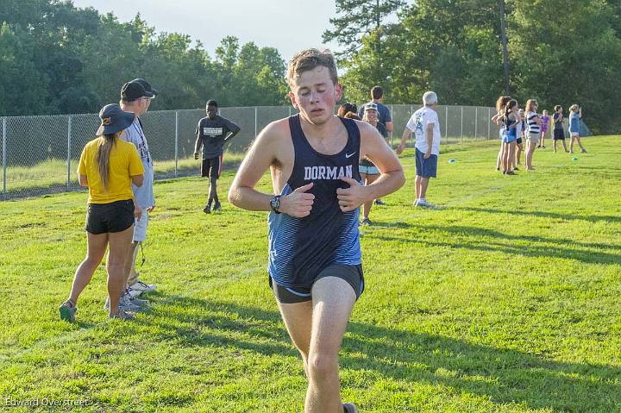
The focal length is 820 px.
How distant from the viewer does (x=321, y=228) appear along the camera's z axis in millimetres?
4133

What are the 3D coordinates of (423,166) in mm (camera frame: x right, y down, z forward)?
(1896, -668, 13844)

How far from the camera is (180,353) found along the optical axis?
6.05 meters

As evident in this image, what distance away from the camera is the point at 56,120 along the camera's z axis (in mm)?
21828

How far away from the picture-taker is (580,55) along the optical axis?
206ft

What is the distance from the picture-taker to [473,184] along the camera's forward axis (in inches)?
735

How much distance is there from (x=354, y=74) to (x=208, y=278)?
60529 mm

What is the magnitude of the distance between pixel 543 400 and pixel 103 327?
142 inches

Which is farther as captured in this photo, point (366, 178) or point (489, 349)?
point (366, 178)

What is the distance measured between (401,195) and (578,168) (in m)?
8.11

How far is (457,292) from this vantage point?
7961 millimetres

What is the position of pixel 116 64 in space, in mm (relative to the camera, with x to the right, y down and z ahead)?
(-13087, -9576, 55312)

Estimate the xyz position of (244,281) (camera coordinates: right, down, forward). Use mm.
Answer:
(-687, 782, 8562)

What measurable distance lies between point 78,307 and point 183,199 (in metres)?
9.50

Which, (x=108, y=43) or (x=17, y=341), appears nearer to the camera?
(x=17, y=341)

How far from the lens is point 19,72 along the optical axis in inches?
1768

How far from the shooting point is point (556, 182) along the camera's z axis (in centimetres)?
1880

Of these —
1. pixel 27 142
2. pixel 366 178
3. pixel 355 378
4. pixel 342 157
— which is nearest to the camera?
pixel 342 157

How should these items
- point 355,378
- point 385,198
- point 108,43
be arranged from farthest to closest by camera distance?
point 108,43
point 385,198
point 355,378

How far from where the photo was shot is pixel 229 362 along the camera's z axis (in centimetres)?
583

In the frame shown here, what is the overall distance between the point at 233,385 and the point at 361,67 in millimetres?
64059

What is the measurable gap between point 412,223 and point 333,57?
8.42m

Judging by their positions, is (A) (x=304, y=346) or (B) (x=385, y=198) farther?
(B) (x=385, y=198)
